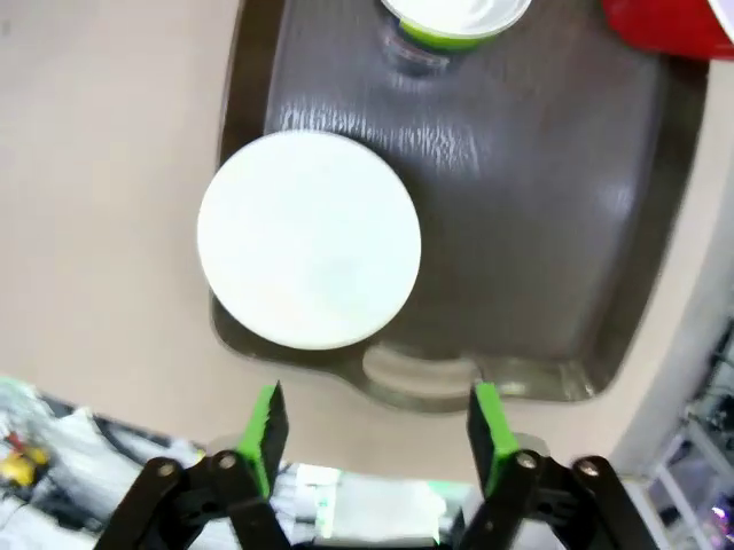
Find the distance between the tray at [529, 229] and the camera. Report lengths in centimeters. 25 cm
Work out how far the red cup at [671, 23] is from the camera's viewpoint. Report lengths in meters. 0.14 m
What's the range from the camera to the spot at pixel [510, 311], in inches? 11 in
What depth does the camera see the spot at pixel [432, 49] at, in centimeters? 21 cm
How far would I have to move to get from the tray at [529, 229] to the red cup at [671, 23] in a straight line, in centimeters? 16 cm
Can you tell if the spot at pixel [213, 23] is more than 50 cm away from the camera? no
